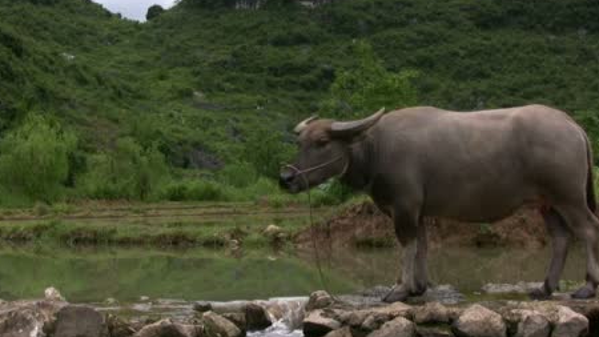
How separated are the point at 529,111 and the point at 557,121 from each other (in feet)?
1.10

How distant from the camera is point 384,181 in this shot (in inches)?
428

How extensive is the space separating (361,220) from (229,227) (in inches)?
198

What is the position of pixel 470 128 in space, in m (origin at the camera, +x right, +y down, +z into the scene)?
(1.89, -0.44, 10.96)

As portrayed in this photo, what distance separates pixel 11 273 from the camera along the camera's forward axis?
19460 mm

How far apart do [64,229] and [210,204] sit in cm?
1327

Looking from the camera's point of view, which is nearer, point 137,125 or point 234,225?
point 234,225

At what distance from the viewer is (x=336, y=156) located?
35.4 ft

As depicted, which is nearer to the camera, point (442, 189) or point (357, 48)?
point (442, 189)

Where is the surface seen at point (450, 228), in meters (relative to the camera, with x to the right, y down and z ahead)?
(3.76, 1.49, 24.75)

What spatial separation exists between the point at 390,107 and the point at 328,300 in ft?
78.7

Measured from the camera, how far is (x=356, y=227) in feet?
85.6

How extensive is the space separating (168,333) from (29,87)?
69.8 m

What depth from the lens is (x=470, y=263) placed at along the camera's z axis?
63.5ft

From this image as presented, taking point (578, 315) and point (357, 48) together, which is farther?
point (357, 48)

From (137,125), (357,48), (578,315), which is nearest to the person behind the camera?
(578,315)

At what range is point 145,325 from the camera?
9597 millimetres

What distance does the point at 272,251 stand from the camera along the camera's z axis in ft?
83.0

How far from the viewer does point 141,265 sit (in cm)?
2102

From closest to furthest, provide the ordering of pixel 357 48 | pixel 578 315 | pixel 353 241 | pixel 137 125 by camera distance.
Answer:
pixel 578 315
pixel 353 241
pixel 357 48
pixel 137 125

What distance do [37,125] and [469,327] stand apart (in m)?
43.3

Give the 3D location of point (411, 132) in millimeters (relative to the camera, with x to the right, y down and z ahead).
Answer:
(1239, -396, 10943)

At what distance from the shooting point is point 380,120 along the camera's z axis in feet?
36.5
